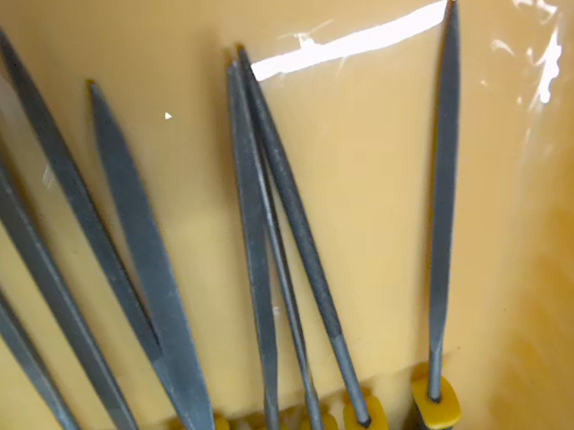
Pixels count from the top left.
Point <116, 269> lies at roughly 0.123 m from the camera.
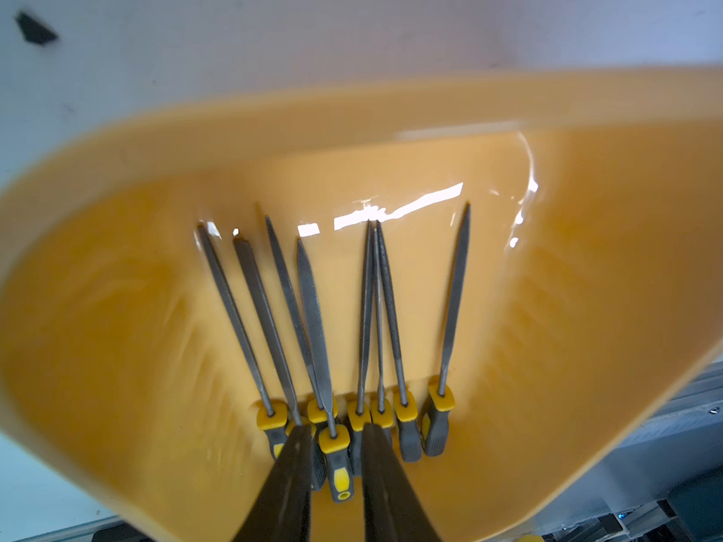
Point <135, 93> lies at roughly 0.078 m from the camera.
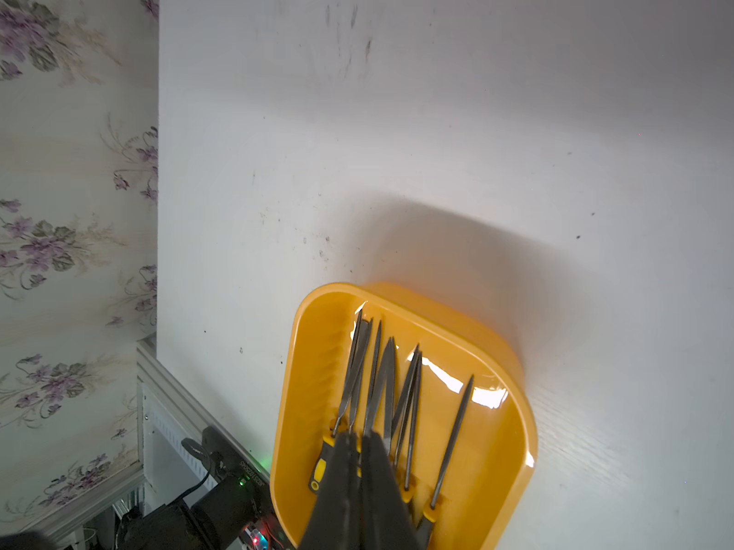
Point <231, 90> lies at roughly 0.307 m from the camera.
